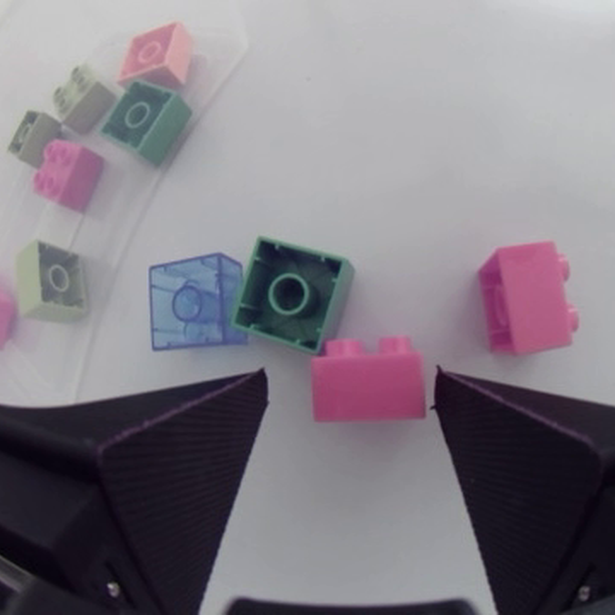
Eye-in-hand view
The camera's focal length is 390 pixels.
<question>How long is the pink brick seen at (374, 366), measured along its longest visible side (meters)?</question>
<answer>Best guess, 0.031 m.</answer>
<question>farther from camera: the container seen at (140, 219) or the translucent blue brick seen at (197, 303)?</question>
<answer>The container lies farther out.</answer>
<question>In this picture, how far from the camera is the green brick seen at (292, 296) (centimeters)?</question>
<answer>It's roughly 12.9 cm from the lens.</answer>
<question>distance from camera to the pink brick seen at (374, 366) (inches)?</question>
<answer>4.1 in.</answer>
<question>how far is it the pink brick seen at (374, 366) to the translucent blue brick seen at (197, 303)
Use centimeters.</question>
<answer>About 6.5 cm apart.</answer>
